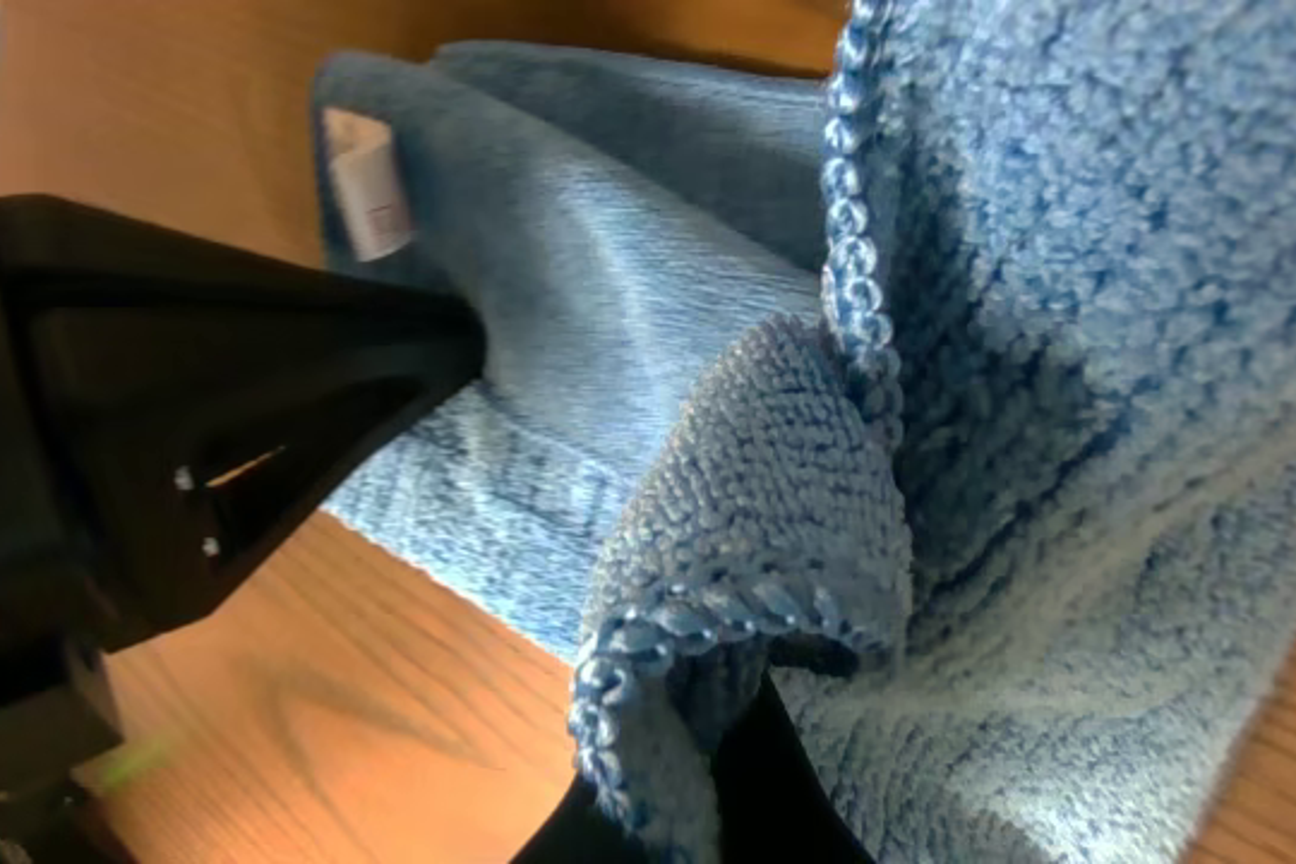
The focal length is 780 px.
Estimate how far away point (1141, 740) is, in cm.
12.0
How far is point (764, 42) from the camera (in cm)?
13.2
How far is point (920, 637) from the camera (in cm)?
11.7
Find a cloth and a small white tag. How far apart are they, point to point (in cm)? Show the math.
Cloth: pixel (1016, 476), depth ≈ 11.0 cm
Small white tag: pixel (358, 142), depth ≈ 14.8 cm
Difference across the image ≈ 12.6 cm
Depth difference = 14.8 - 11.0 = 3.8 cm
Total distance = √(difference across the image² + depth difference²) = √(12.6² + 3.8²) = 13.2 cm
